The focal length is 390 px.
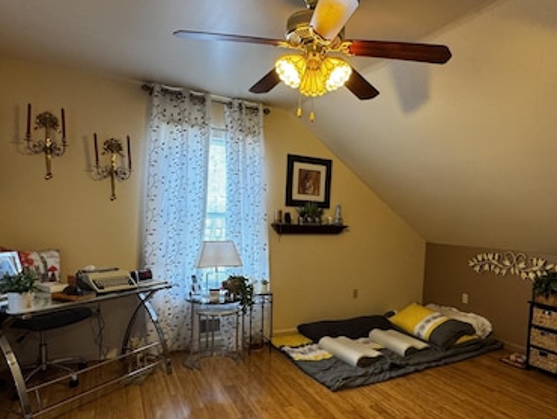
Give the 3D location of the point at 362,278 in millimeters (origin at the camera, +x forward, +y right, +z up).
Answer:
(4732, 1066, -871)

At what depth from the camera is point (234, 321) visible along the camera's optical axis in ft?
12.8

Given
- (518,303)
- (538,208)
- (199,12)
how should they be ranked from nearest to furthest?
(199,12) → (538,208) → (518,303)

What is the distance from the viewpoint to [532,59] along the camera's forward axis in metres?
2.20

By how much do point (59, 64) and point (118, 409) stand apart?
8.67 feet

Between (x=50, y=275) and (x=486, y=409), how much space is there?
11.4ft

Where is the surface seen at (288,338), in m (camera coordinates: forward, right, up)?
(4.12, 0.12, -1.41)

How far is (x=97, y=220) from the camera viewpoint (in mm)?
3560

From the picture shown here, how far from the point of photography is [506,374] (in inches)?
126

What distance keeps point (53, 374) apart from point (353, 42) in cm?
333

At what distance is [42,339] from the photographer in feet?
10.3

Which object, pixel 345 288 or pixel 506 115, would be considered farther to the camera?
pixel 345 288

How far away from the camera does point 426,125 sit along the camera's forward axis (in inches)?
126

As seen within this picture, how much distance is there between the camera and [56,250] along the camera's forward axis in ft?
11.1

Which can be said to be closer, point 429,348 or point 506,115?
point 506,115

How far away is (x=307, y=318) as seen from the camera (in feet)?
14.5

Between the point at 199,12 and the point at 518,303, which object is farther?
the point at 518,303

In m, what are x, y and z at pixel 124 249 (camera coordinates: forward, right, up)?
(3.65, -1.35, -0.38)

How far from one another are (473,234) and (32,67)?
4.36 meters

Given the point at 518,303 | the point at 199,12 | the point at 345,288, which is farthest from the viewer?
the point at 345,288

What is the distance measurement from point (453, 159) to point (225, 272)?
2444 millimetres

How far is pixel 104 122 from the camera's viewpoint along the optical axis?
360 centimetres

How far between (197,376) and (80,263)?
1.38 m
